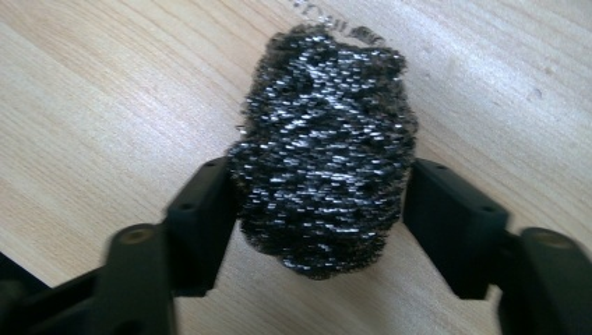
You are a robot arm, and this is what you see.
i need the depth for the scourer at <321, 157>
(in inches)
2.5 in

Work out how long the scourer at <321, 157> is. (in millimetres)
53 mm

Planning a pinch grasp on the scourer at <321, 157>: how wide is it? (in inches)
1.5 in

